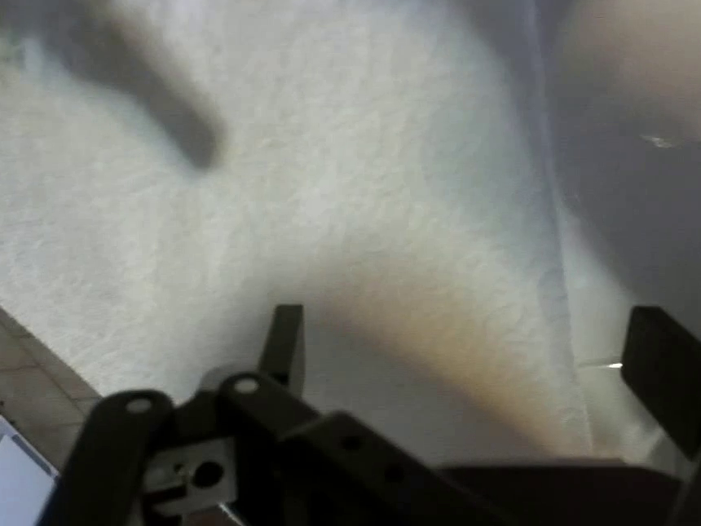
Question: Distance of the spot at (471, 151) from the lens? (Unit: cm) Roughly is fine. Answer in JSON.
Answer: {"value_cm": 17}

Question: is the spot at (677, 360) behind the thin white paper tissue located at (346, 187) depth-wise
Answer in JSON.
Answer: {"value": false}

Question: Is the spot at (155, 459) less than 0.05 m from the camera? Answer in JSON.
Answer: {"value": false}

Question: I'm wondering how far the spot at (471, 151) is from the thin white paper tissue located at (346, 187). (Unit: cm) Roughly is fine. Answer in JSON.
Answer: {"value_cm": 4}

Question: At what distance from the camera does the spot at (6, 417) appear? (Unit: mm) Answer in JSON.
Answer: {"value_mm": 1874}

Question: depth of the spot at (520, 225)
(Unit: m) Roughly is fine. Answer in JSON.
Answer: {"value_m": 0.18}

